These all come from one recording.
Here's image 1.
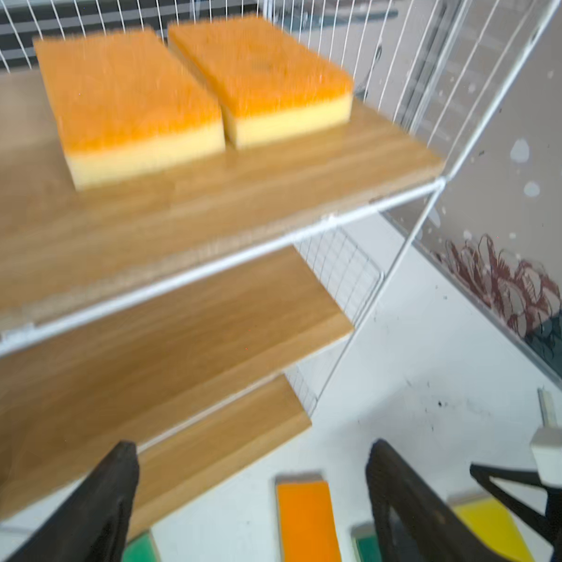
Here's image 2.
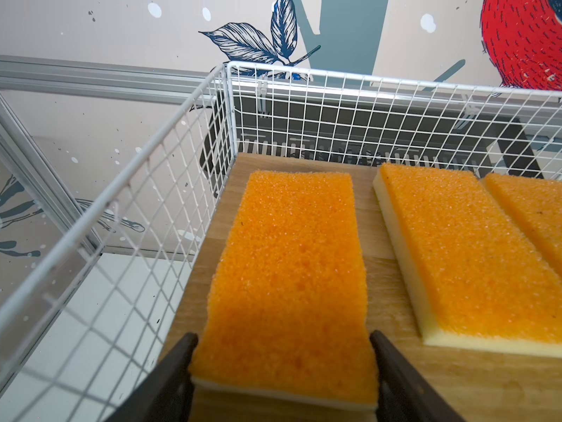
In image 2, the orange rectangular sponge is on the right.
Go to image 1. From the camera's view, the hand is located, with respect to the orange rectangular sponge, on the right.
